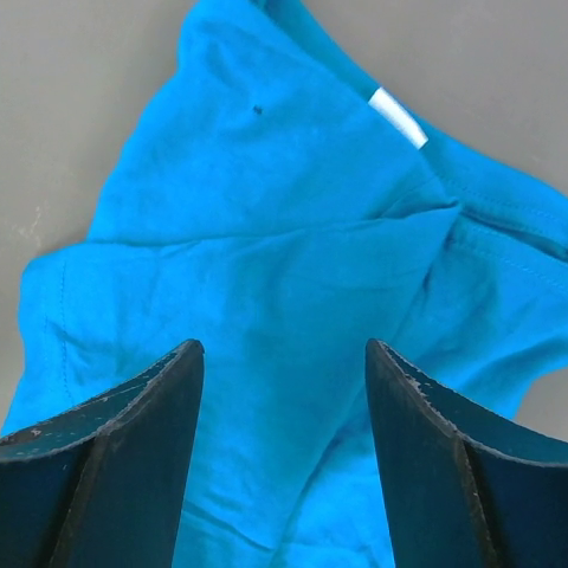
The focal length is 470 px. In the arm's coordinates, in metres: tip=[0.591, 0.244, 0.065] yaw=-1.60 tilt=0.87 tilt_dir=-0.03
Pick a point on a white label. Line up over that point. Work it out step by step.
White label: pixel (382, 101)
Spot straight below the gripper: (283, 345)
Gap right in the picture ≈ 0.033 m
Gap up in the picture ≈ 0.082 m
Picture right, in the arm's axes = (cos(yaw), sin(yaw)) = (cos(-1.60), sin(-1.60)) = (-0.029, -1.000)
Picture up, in the arm's axes = (-sin(yaw), cos(yaw)) = (1.000, -0.029)
Move = gap right × picture right + gap up × picture up = 0.033 × (-0.029, -1.000) + 0.082 × (1.000, -0.029) = (0.081, -0.035) m
New position = tip + move = (0.591, 0.244) + (0.081, -0.035) = (0.672, 0.209) m
Distance to move = √(0.081² + (-0.035)²) = 0.088 m
Lined up before moving (within 0.02 m)? 0.088 ≥ 0.02, so no
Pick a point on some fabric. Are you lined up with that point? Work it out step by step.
Fabric: pixel (272, 225)
Spot straight below the gripper: (283, 345)
Gap right in the picture ≈ -0.004 m
Gap up in the picture ≈ 0.041 m
Picture right, in the arm's axes = (cos(yaw), sin(yaw)) = (cos(-1.60), sin(-1.60)) = (-0.029, -1.000)
Picture up, in the arm's axes = (-sin(yaw), cos(yaw)) = (1.000, -0.029)
Move = gap right × picture right + gap up × picture up = -0.004 × (-0.029, -1.000) + 0.041 × (1.000, -0.029) = (0.041, 0.003) m
New position = tip + move = (0.591, 0.244) + (0.041, 0.003) = (0.632, 0.247) m
Distance to move = √(0.041² + 0.003²) = 0.041 m
Lined up (within 0.02 m)? 0.041 ≥ 0.02, so no
